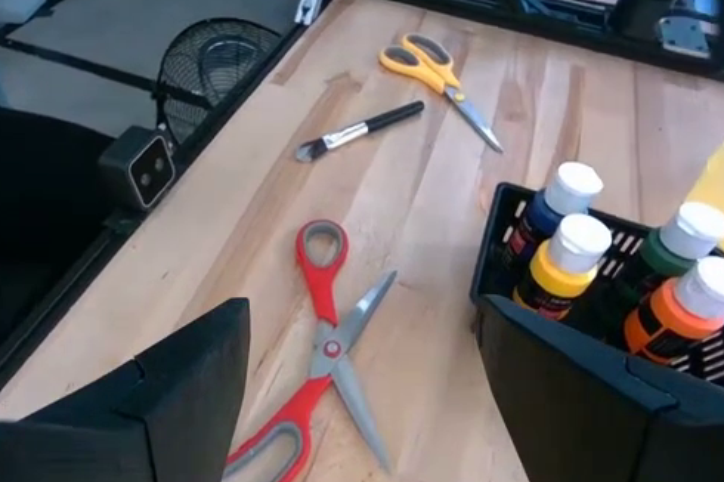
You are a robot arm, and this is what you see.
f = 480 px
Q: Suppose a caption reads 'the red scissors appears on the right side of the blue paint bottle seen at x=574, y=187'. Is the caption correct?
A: No
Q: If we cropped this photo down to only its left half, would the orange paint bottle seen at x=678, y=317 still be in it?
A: No
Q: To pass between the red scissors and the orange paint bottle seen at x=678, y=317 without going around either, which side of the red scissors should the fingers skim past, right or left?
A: Right
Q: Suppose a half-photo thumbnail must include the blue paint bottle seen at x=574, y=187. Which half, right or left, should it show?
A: Right
